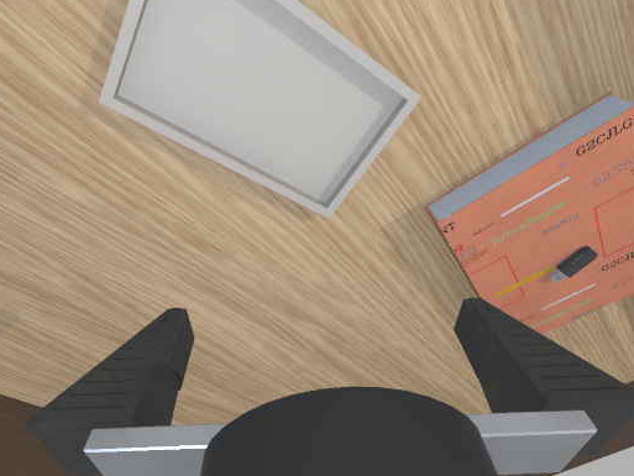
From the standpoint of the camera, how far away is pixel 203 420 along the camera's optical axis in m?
0.507

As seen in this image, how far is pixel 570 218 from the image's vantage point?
0.336 metres

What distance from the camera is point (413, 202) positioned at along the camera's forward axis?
0.337m

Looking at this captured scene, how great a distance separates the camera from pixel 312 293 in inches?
15.25

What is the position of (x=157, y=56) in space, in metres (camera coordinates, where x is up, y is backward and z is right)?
(0.119, -0.237, -0.105)

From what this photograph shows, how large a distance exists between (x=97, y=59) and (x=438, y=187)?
0.281m

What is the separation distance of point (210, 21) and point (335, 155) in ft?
0.414

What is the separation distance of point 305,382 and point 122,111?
392mm

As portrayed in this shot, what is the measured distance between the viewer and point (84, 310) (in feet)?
1.167

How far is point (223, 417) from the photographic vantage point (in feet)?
1.668

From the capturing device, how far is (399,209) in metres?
0.340

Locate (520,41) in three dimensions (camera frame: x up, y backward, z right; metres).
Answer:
(0.141, -0.270, 0.147)

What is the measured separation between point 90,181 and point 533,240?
392mm

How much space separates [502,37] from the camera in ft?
0.874
